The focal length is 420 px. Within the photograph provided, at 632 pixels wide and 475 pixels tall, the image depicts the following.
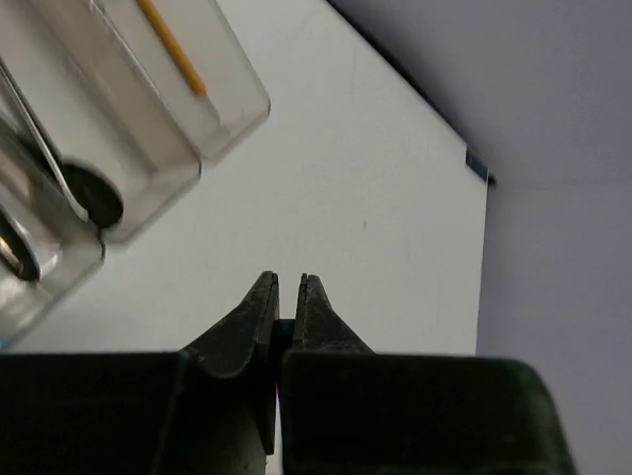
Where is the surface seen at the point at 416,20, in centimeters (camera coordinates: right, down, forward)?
(11.6, -25.0, 48.0)

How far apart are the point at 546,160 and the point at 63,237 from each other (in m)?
0.753

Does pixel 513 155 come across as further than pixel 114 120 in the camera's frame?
Yes

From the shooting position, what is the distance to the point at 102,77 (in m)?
0.275

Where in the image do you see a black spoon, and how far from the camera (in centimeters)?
[86,194], 26.0 centimeters

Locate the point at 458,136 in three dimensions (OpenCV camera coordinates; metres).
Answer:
(0.244, -0.173, 0.716)

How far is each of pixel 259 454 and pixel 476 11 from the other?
50.2cm

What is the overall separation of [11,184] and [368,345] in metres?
0.395

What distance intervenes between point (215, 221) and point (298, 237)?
100mm

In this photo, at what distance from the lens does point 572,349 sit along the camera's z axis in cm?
71.7

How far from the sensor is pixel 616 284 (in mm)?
700

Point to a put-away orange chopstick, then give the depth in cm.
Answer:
(161,34), 30.5 cm

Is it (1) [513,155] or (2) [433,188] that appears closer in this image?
(2) [433,188]

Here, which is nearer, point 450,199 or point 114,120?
point 114,120

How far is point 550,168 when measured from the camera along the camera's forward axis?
2.491 feet

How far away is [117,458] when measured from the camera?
3.1 centimetres

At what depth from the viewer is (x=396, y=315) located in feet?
1.828

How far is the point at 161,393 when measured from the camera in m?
0.038

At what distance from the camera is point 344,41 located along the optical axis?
18.79 inches
